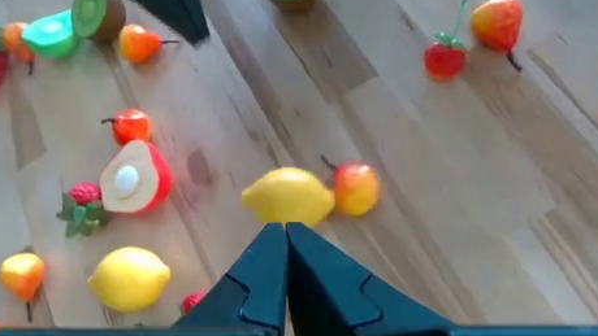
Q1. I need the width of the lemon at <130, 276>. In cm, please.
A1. 4.6 cm

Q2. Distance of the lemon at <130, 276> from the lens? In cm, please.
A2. 27.7 cm

